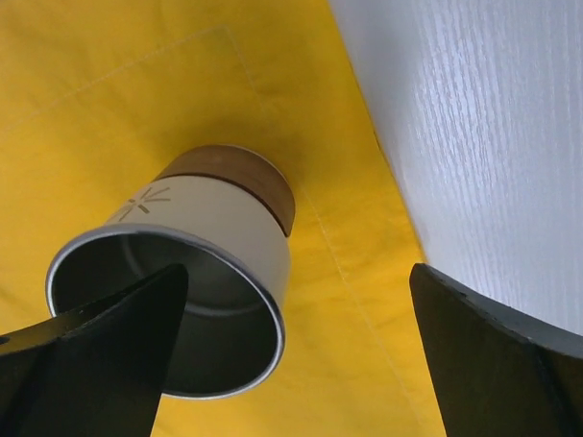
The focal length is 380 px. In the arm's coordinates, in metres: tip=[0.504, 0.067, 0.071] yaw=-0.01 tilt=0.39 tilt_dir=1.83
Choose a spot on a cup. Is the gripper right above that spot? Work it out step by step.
Cup: pixel (214, 214)
Going straight down, the gripper lands at: (297, 268)
Error right in the picture ≈ -0.024 m
Error up in the picture ≈ 0.032 m
Picture right, in the arm's axes = (cos(yaw), sin(yaw)) = (cos(-0.01), sin(-0.01)) = (1.000, -0.010)
Picture up, in the arm's axes = (-sin(yaw), cos(yaw)) = (0.010, 1.000)
Move = error right · picture right + error up · picture up = -0.024 · (1.000, -0.010) + 0.032 · (0.010, 1.000) = (-0.024, 0.032) m
Target = tip + move = (0.504, 0.067) + (-0.024, 0.032) = (0.480, 0.099) m
Length of the move = √((-0.024)² + 0.032²) = 0.040 m
Lined up (within 0.02 m)? 0.040 ≥ 0.02, so no
